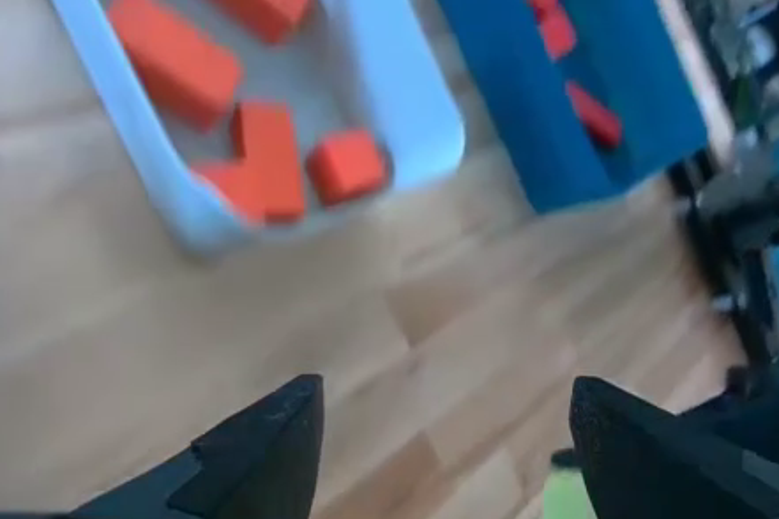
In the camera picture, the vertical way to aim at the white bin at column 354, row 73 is up.
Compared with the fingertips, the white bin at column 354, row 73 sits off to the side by 1.6 inches to the left.
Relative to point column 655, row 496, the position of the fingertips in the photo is higher.
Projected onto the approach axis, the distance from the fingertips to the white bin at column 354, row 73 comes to 9.9 inches.
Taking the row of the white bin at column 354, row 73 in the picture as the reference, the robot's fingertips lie below it.
